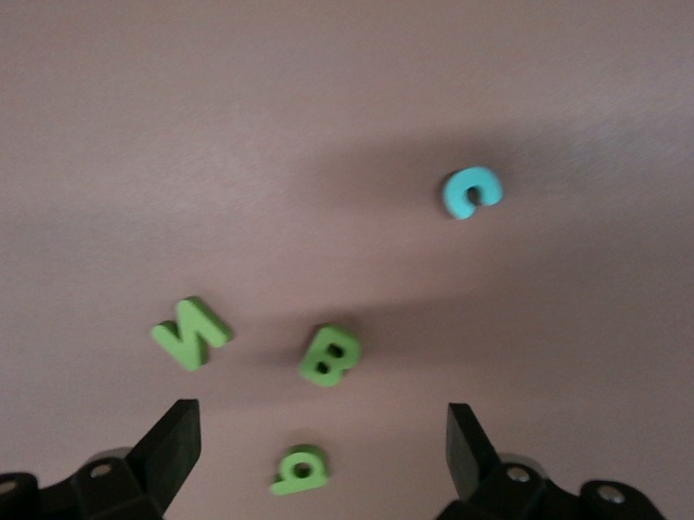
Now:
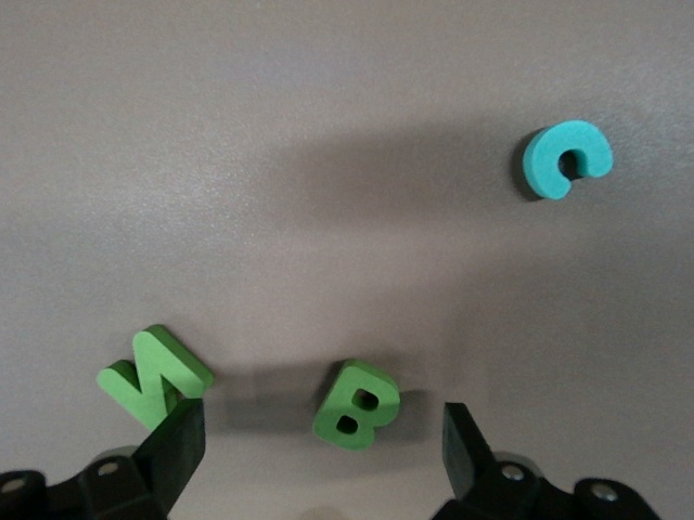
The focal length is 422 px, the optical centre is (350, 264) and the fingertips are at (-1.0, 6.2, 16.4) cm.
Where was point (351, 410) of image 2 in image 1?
[326, 357]
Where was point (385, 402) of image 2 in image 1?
[350, 352]
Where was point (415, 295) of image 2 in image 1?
[371, 280]
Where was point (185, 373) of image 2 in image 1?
[213, 330]
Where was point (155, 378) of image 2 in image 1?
[192, 333]
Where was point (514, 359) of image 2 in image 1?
[438, 326]
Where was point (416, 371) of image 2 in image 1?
[371, 331]
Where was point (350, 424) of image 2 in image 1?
[325, 367]
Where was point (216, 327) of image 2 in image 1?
[235, 299]
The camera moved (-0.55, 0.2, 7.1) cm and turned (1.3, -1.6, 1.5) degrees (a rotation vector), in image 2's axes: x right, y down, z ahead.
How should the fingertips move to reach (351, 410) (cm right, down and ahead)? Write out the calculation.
In image 1: (326, 357)
Lens distortion: small
Corrected for the turn = (326, 357) rotated by (-1.3, 1.6, -1.5) degrees = (340, 367)
Parallax in y = 367 − 410 = -43 px
Pixels from centre = 367 − 264 = 103 px
Depth = (focal length × move down − pixels from centre × move ahead) / parallax = (422 × 0.2 − 103 × 7.1) / (-43) = (84.4 − 731.3) / (-43) = -646.9 / (-43) = 15.0 cm
Right of the camera = (x − centre x) × depth / focal length = (351 − 350) × 15.0 / 422 = 0.0 cm
Down from the camera = (y − centre y) × depth / focal length = (410 − 264) × 15.0 / 422 = 5.2 cm
From the fingertips = (right, down, depth) − fingertips = (0.0, 5.2, 15.0) − (-1.0, 6.2, 16.4) = (1.0, -1.0, -1.4) cm
Would the fingertips close on that exact spot? maybe
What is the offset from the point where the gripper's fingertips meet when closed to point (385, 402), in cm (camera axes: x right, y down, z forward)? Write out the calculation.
In image 1: (350, 352)
Lens distortion: small
Corrected for the turn = (350, 352) rotated by (-1.3, 1.6, -1.5) degrees = (364, 362)
Parallax in y = 362 − 402 = -40 px
Pixels from centre = 362 − 264 = 98 px
Depth = (focal length × move down − pixels from centre × move ahead) / parallax = (422 × 0.2 − 98 × 7.1) / (-40) = (84.4 − 695.8) / (-40) = -611.4 / (-40) = 15.3 cm
Right of the camera = (x − centre x) × depth / focal length = (385 − 350) × 15.3 / 422 = 1.3 cm
Down from the camera = (y − centre y) × depth / focal length = (402 − 264) × 15.3 / 422 = 5.0 cm
From the fingertips = (right, down, depth) − fingertips = (1.3, 5.0, 15.3) − (-1.0, 6.2, 16.4) = (2.3, -1.2, -1.1) cm
Would the fingertips close on that exact spot? maybe
